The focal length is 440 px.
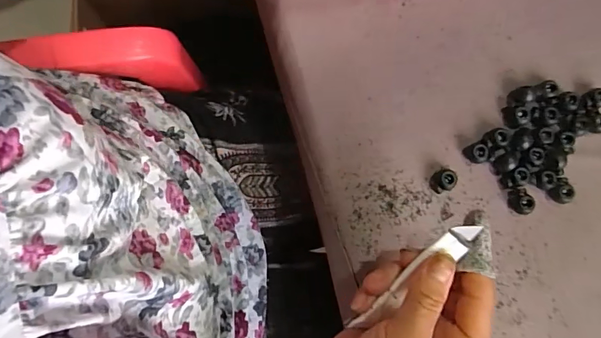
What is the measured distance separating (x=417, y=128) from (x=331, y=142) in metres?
0.068

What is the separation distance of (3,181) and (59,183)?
2.0 centimetres

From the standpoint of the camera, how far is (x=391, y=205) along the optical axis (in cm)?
32.6

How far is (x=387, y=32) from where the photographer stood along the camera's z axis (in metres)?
0.351

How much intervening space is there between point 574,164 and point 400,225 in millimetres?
143

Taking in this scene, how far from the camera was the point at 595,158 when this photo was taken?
13.32 inches

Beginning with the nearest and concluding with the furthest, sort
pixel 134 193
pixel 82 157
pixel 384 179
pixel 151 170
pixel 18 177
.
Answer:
1. pixel 18 177
2. pixel 82 157
3. pixel 134 193
4. pixel 151 170
5. pixel 384 179

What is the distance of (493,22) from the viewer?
1.170 feet

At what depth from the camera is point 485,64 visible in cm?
35.0

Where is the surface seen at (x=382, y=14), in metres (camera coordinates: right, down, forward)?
(0.066, -0.125, 0.353)

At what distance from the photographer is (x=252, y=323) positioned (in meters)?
0.392

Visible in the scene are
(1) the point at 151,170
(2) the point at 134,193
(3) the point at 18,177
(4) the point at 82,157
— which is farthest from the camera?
(1) the point at 151,170

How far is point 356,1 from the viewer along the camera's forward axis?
0.353 metres

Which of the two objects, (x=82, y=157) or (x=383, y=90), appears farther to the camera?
(x=383, y=90)

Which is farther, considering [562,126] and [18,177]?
[562,126]

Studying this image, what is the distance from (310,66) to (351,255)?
14.9 cm

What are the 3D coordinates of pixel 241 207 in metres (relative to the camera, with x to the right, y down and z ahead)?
(-0.055, 0.035, 0.403)

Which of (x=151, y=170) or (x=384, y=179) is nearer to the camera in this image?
(x=151, y=170)

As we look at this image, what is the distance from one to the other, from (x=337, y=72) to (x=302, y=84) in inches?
1.16

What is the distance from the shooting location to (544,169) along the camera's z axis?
0.327m

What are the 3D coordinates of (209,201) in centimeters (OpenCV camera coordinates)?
(-7.7, 2.8, 36.9)

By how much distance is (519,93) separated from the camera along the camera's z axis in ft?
1.121

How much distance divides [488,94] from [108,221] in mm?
289
